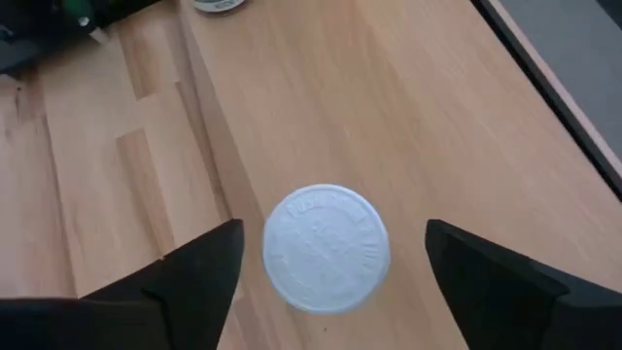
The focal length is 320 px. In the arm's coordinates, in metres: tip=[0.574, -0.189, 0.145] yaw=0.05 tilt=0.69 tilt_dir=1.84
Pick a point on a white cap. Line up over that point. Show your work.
White cap: pixel (327, 253)
Where the gripper would land: (338, 229)
Error right in the image ≈ -0.003 m
Error up in the image ≈ -0.009 m
Image right, in the arm's axes = (cos(yaw), sin(yaw)) = (cos(0.05), sin(0.05)) = (0.999, 0.050)
Image up, in the arm's axes = (-sin(yaw), cos(yaw)) = (-0.050, 0.999)
Move = error right × image right + error up × image up = -0.003 × (0.999, 0.050) + (-0.009) × (-0.050, 0.999) = (-0.003, -0.009) m
Target = tip + move = (0.574, -0.189) + (-0.003, -0.009) = (0.571, -0.198) m
Distance to move = √((-0.003)² + (-0.009)²) = 0.009 m
Lined up before the move (within 0.02 m)? 0.009 < 0.02, so yes
